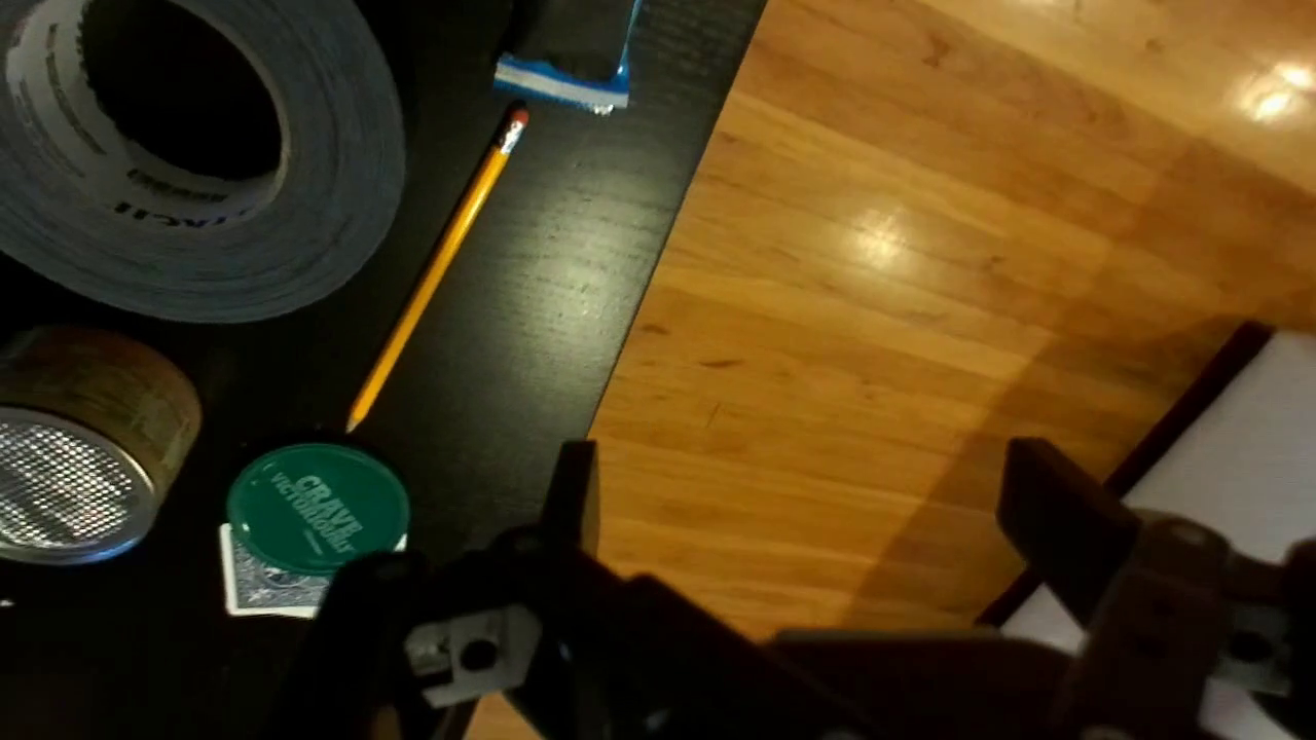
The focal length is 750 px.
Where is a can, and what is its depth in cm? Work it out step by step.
Pixel: (102, 410)
Endpoints: (101, 330), (101, 560)
Size in the image = 560 − 330 = 230 px
Physical size ≈ 9.7 cm
Depth = focal length × physical size ÷ size in the image = 750 × 9.7 ÷ 230 = 31.6 cm
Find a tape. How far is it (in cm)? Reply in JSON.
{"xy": [340, 206], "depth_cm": 26.8}
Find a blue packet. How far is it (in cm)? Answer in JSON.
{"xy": [563, 82], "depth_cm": 28.8}
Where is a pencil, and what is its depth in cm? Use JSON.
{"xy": [437, 273], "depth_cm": 33.7}
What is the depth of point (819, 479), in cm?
152.5
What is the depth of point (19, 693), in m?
0.454
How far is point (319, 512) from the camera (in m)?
0.392
